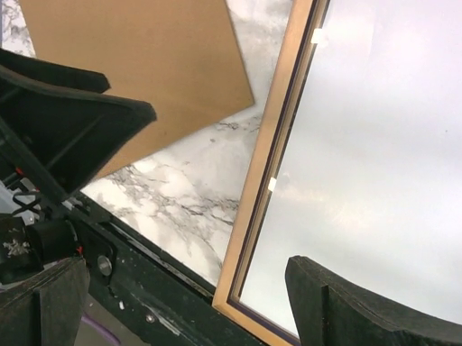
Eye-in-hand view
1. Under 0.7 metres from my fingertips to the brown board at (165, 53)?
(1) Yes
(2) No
(1) Yes
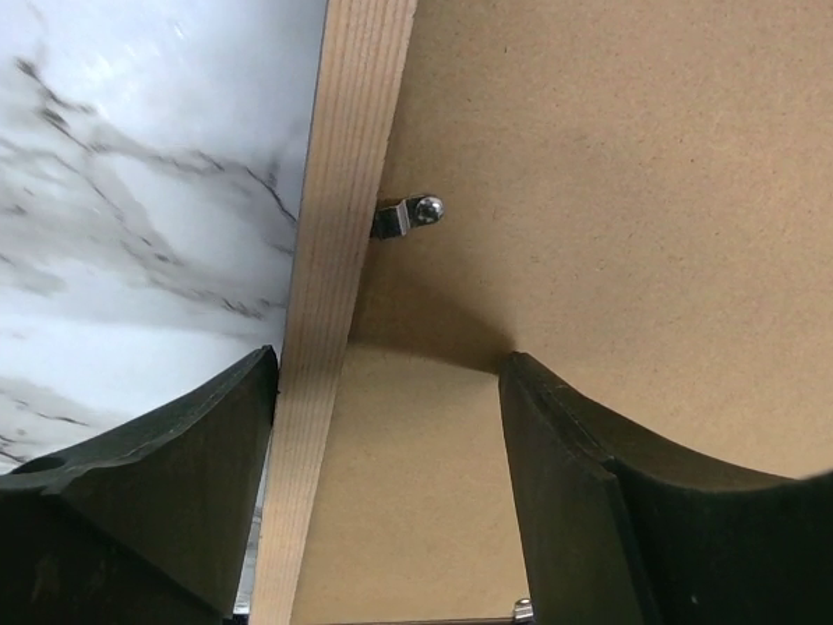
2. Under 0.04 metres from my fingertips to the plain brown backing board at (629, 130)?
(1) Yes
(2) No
(2) No
